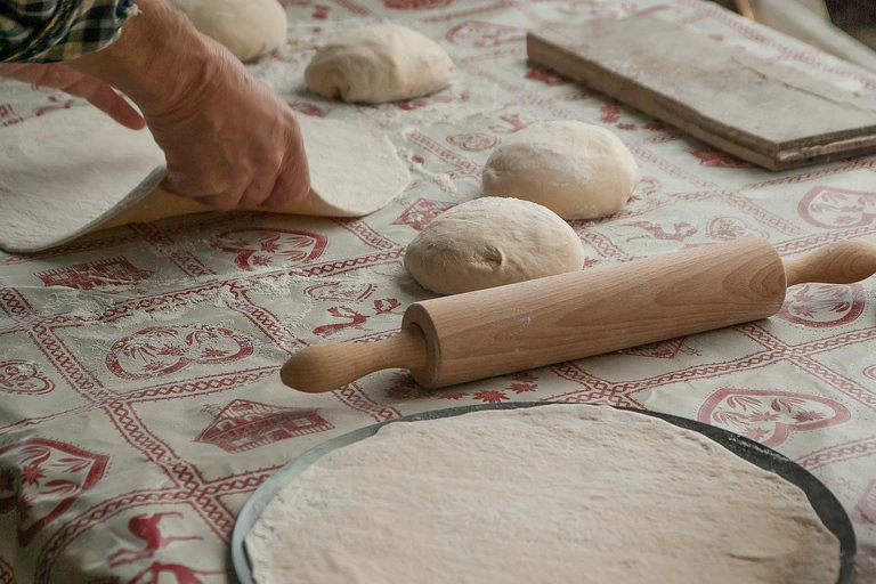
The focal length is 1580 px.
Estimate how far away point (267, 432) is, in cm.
90.6
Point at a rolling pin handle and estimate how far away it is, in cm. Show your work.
Location: (353, 361)
Opposite edges: (280, 376), (424, 345)
Size in the image = √((424 - 280)² + (376 - 345)²) = 147 px
True size ≈ 8.6 cm
Distance from the camera = focal length × true size / size in the image = 1580 × 8.6 / 147 = 92.4 cm
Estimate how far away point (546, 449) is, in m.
0.86
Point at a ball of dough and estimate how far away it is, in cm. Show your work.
Location: (492, 245)
Opposite edges: (405, 257), (576, 236)
Size in the image = √((576 - 405)² + (257 - 236)²) = 172 px
True size ≈ 11.5 cm
Distance from the camera = focal length × true size / size in the image = 1580 × 11.5 / 172 = 105.6 cm
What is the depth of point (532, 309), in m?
0.95
